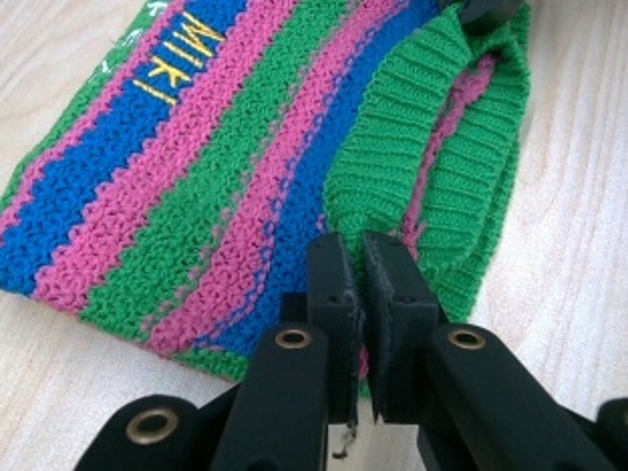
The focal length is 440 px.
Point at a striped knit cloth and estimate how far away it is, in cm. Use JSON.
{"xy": [220, 192], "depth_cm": 10.4}
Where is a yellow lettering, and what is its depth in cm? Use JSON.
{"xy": [180, 53], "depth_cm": 12.3}
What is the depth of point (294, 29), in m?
0.134
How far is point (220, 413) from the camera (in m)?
0.065
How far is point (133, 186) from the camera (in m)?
0.103
